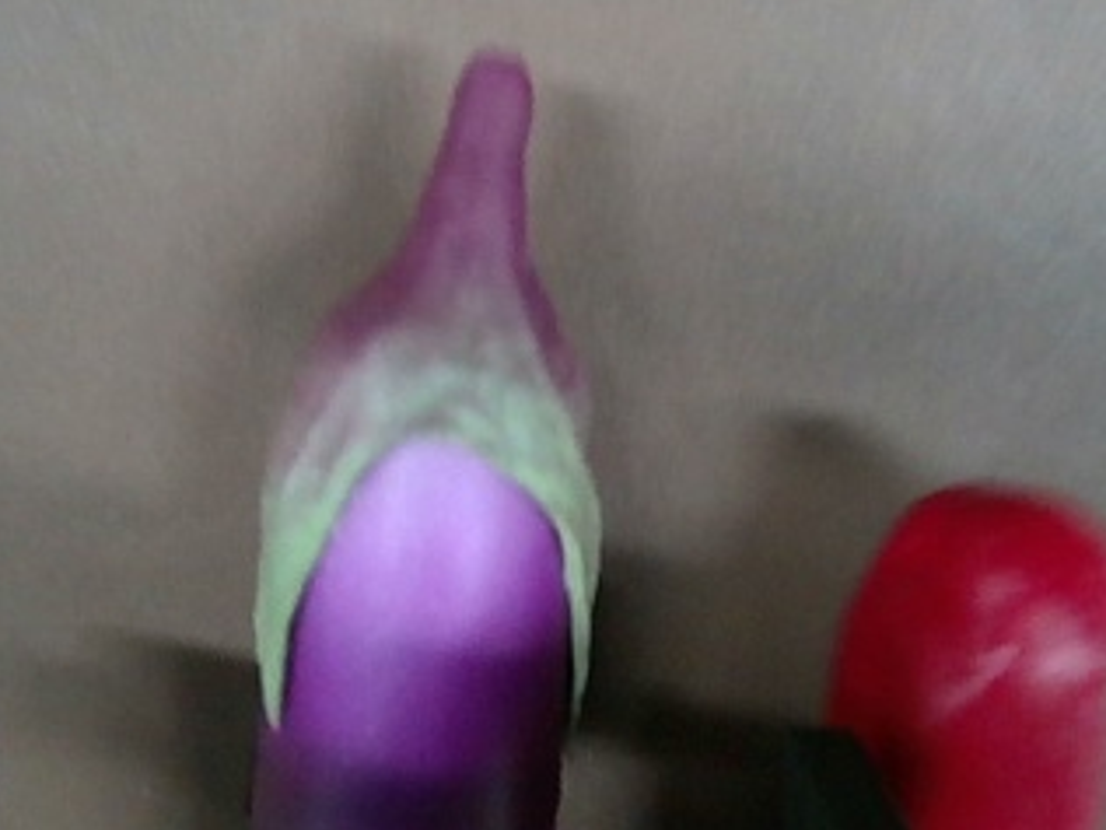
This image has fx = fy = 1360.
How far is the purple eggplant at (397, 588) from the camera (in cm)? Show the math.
Actual size ≈ 3.4 cm
Opposite edges: (261, 578), (589, 604)
Size in pixels = √((589 - 261)² + (604 - 578)²) = 329 px
Depth = focal length × actual size / size in pixels = 1360 × 3.4 / 329 = 14.1 cm
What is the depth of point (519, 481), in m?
0.133
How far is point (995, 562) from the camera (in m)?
0.140
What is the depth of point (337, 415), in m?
0.135
